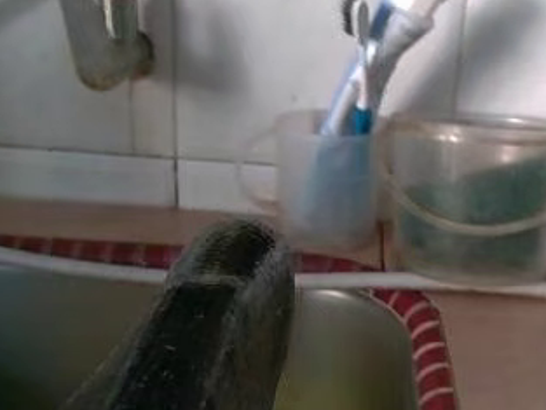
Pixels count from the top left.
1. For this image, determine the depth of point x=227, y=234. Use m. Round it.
0.10
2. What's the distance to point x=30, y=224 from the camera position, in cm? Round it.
49
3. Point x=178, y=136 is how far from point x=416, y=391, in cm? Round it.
26
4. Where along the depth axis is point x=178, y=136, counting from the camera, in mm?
507
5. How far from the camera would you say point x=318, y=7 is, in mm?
463
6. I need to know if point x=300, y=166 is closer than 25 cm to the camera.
no
